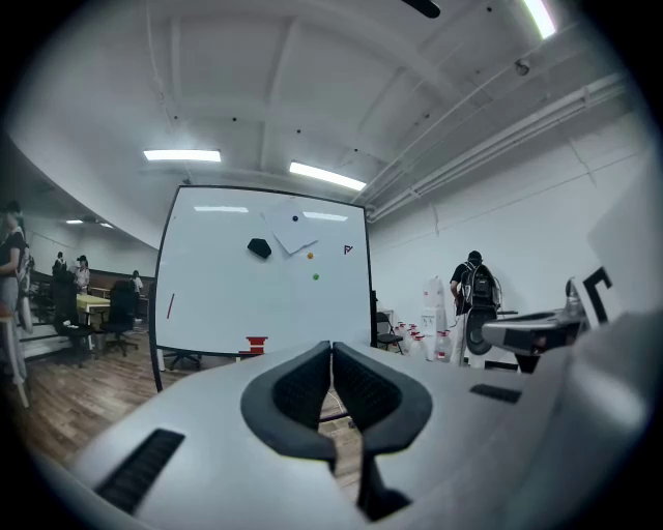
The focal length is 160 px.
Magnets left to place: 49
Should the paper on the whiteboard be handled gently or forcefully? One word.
Gently
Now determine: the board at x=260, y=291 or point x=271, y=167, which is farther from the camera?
Of the two, the board at x=260, y=291 and point x=271, y=167, the farther is point x=271, y=167.
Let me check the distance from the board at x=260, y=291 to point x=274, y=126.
The distance separating the board at x=260, y=291 and point x=274, y=126 is roughly 2.95 metres.
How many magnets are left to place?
49 magnets
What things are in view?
A whiteboard on a stand, several people, chairs, a table, ceiling lights and a black-tipped gripper are in view.
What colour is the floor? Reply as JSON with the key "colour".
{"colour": "brown"}
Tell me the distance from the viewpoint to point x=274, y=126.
From the lens, point x=274, y=126 is about 2.09 metres away.
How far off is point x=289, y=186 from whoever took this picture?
Along the camera's viewing axis, point x=289, y=186 is 3.43 metres out.
